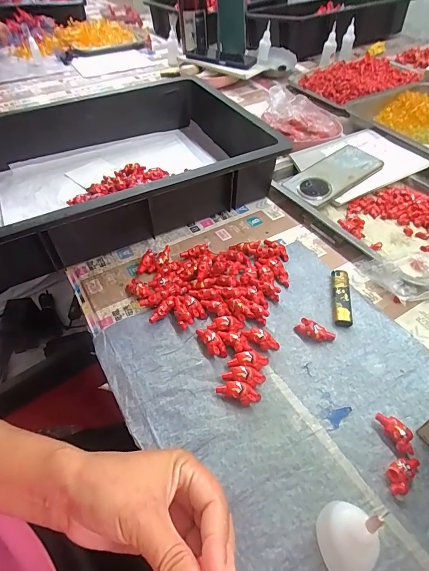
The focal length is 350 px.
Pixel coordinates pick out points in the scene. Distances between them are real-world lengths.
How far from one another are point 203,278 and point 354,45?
94.6 cm

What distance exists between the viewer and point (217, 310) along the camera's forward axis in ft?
1.32

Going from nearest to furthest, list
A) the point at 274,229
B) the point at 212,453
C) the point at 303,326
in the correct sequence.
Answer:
the point at 212,453 → the point at 303,326 → the point at 274,229

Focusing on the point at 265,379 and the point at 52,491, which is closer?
the point at 52,491

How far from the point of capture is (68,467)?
243 millimetres

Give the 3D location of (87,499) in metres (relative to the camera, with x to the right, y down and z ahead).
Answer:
(-0.081, 0.136, 0.224)

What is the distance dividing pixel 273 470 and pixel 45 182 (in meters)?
0.56

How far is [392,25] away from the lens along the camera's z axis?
1.00m

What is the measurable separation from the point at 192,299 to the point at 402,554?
0.29 m

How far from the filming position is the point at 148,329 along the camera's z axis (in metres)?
0.40

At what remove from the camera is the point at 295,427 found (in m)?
0.33

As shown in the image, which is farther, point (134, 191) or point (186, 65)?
point (186, 65)

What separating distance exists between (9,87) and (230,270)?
961 mm

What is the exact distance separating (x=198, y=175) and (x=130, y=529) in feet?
1.23

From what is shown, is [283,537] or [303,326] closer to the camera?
[283,537]

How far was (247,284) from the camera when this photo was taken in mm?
430

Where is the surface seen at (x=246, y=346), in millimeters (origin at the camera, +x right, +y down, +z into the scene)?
(34, 64, 370)

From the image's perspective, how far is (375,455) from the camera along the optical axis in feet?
1.02

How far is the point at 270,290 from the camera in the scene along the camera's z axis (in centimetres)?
42.1

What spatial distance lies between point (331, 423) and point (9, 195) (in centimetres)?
57.8

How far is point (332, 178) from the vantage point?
55.4 centimetres

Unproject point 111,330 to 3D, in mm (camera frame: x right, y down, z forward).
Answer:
(-117, 51, 398)

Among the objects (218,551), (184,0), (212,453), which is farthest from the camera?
(184,0)
